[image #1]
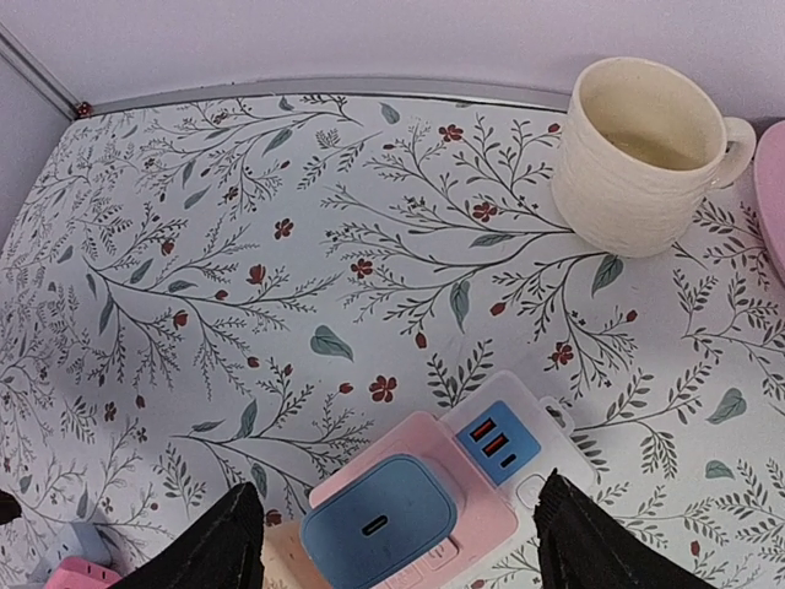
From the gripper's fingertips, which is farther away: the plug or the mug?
mug
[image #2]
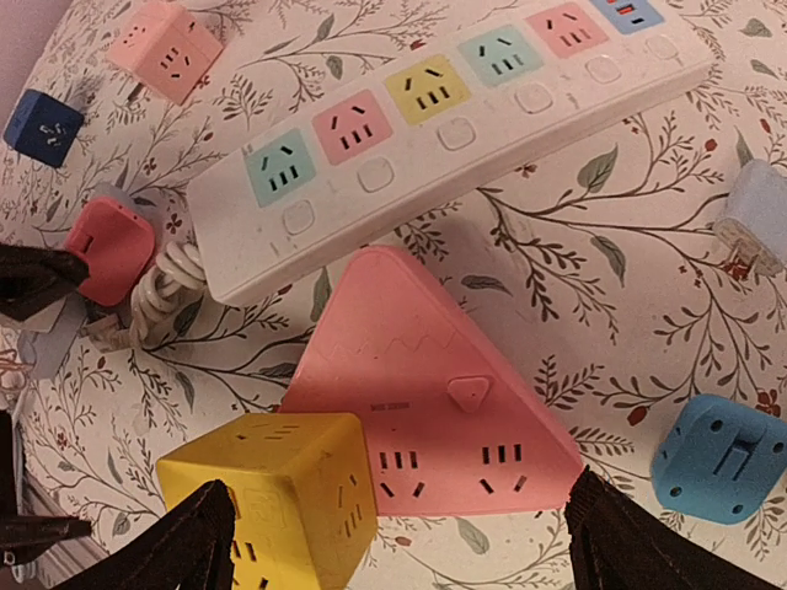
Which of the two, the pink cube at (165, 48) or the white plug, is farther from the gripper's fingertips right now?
pink cube
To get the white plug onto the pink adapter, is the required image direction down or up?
down
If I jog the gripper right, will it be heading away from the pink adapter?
no
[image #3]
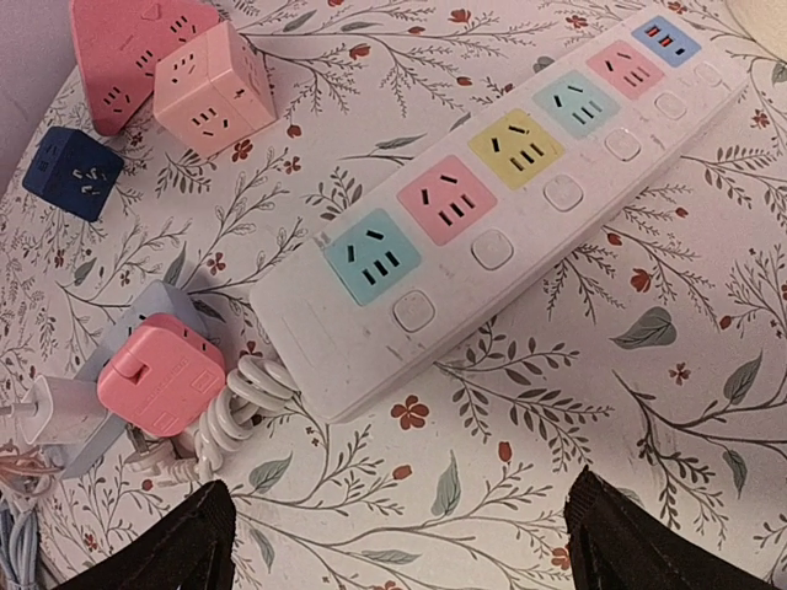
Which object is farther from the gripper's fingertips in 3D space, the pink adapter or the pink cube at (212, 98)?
pink cube
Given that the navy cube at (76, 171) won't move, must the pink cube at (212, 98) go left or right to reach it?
left
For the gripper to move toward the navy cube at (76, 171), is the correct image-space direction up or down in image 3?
up
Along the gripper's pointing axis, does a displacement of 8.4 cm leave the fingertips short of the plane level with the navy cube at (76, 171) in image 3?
yes
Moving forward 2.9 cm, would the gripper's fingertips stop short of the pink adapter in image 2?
yes
